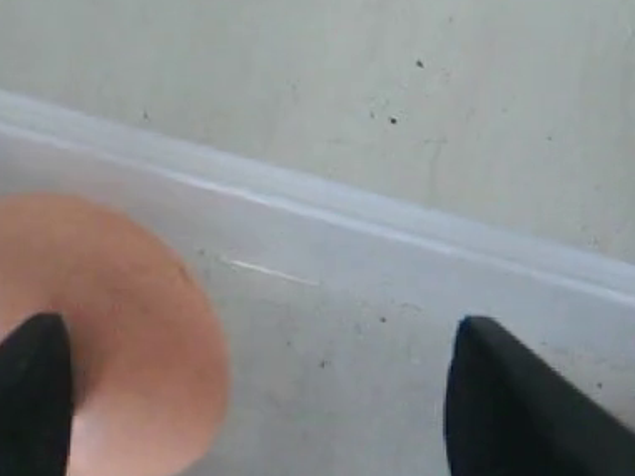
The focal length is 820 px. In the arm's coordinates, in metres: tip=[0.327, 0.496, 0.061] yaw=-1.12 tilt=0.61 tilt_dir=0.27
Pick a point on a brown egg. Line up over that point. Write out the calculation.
Brown egg: pixel (106, 331)
Going straight down, the gripper lands at: (242, 371)
Offset right in the image ~ -0.024 m
Offset up in the image ~ 0.006 m
Image right, in the arm's axes = (cos(yaw), sin(yaw)) = (cos(-1.12), sin(-1.12)) = (0.436, -0.900)
Image up, in the arm's axes = (-sin(yaw), cos(yaw)) = (0.900, 0.436)
Move = offset right * image right + offset up * image up = -0.024 * (0.436, -0.900) + 0.006 * (0.900, 0.436) = (-0.005, 0.024) m
Target = tip + move = (0.327, 0.496) + (-0.005, 0.024) = (0.322, 0.520) m
Distance to move = sqrt((-0.005)**2 + 0.024**2) = 0.025 m
Lined up before moving (within 0.02 m)? 0.025 >= 0.02, so no
